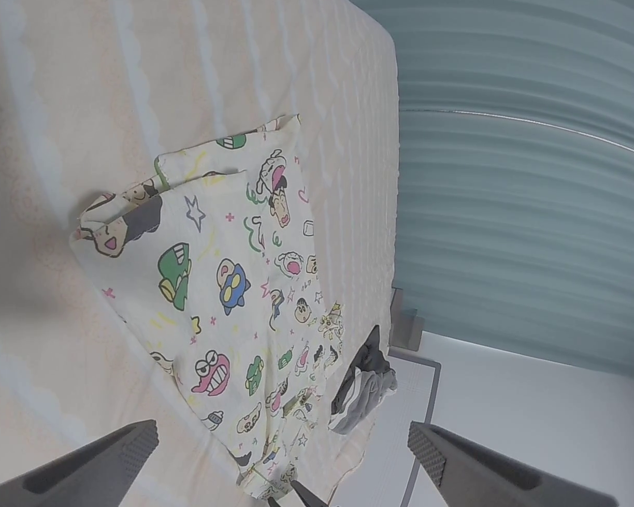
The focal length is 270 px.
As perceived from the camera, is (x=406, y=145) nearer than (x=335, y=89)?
No

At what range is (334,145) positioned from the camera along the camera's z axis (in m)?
0.48

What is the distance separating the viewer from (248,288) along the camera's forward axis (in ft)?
0.88

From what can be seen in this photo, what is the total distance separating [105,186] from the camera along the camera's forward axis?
0.14 metres

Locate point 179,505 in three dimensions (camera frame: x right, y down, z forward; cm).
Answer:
(-15.1, 28.5, 19.7)

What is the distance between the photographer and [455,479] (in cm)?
5.7

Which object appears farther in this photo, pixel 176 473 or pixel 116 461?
pixel 176 473

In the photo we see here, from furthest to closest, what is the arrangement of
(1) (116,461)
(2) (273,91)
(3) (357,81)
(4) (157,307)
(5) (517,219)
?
(5) (517,219) > (3) (357,81) > (2) (273,91) > (4) (157,307) > (1) (116,461)

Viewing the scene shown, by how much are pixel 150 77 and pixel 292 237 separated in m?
0.25

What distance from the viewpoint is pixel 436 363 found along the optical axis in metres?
1.84

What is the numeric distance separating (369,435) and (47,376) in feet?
4.95

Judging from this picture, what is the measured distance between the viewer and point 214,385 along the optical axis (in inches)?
8.59

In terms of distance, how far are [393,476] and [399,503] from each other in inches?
6.36

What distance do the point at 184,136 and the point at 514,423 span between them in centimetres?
230.8

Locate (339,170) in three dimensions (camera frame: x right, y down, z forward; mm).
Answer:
(45, -162, 523)

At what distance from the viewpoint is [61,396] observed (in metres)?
0.11

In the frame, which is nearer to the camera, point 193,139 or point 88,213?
point 88,213

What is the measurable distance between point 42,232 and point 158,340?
102 millimetres

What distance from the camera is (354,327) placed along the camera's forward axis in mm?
842

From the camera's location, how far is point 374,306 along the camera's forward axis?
3.667ft

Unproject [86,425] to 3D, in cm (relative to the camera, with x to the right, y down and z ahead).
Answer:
(-15.7, 11.4, 11.9)

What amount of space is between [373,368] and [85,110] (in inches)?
40.82

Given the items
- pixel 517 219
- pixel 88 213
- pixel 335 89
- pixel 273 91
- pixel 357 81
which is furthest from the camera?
pixel 517 219
